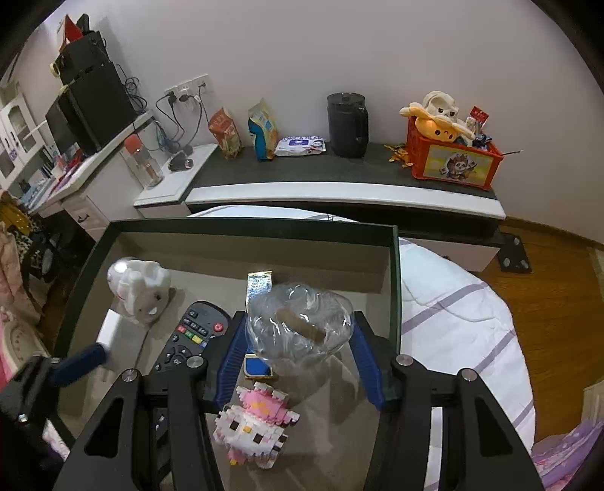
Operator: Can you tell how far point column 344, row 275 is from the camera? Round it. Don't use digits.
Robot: seventeen centimetres
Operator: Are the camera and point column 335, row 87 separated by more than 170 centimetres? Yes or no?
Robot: no
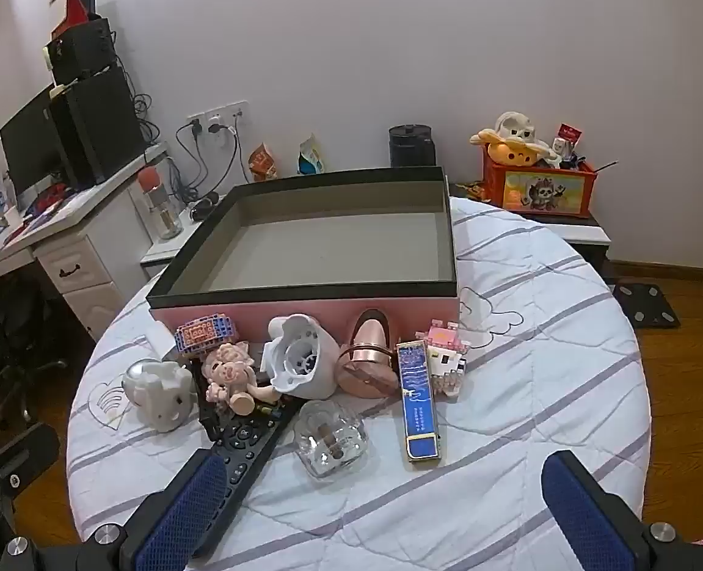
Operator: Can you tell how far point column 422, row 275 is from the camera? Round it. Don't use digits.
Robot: thirty-six centimetres
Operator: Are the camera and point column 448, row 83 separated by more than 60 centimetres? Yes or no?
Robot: yes
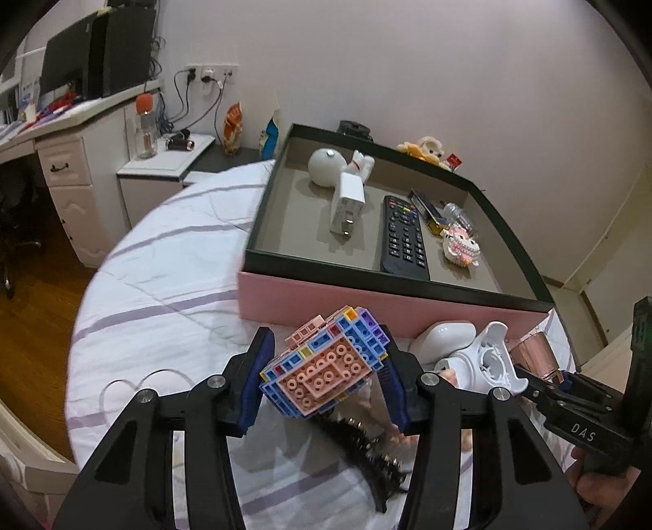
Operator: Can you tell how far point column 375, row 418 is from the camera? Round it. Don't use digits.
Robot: twelve centimetres
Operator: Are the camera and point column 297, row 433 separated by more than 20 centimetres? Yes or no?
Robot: no
